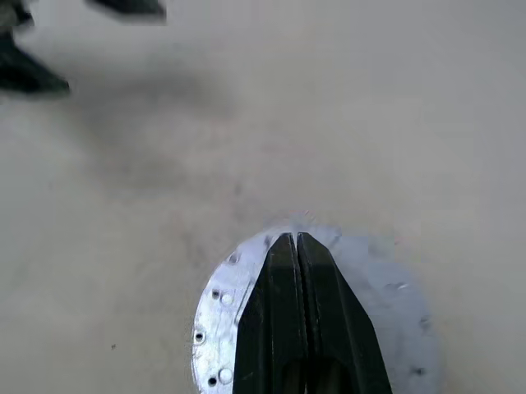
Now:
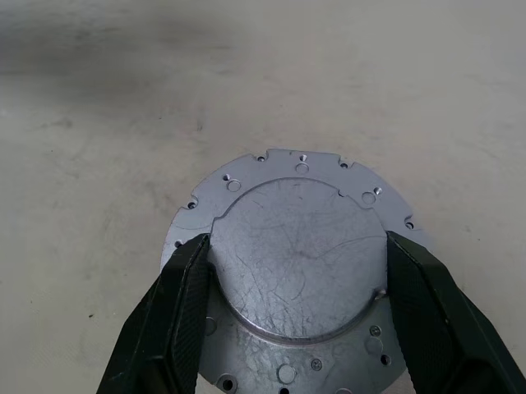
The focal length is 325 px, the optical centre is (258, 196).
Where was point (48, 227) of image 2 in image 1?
[63, 251]
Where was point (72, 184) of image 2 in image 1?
[93, 215]
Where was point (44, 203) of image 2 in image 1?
[66, 229]
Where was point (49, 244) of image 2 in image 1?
[61, 266]
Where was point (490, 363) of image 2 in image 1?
on the gripper
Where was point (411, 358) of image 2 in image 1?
on the gripper
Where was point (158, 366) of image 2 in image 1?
on the gripper
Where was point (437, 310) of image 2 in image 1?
on the gripper
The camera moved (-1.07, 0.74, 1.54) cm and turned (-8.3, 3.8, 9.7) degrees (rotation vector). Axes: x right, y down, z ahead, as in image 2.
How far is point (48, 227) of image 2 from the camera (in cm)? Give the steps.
Match in image 1: (63, 251)
Lens distortion: small
Corrected for the turn = (63, 251) rotated by (8.3, -3.8, -9.7) degrees = (46, 239)
Disparity in y = 239 - 227 = 12 px
Pixels from centre = 239 - 196 = 43 px
Depth = (focal length × move down - pixels from centre × move ahead) / disparity = (325 × 0.74 - 43 × 1.54) / 12 = (240.5 - 66.22) / 12 = 174.28 / 12 = 14.5 cm
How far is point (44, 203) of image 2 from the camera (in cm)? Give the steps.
Match in image 1: (66, 229)
Lens distortion: small
Corrected for the turn = (66, 229) rotated by (8.3, -3.8, -9.7) degrees = (43, 217)
Disparity in y = 217 - 203 = 14 px
Pixels from centre = 217 - 196 = 21 px
Depth = (focal length × move down - pixels from centre × move ahead) / disparity = (325 × 0.74 - 21 × 1.54) / 14 = (240.5 - 32.34) / 14 = 208.16 / 14 = 14.9 cm
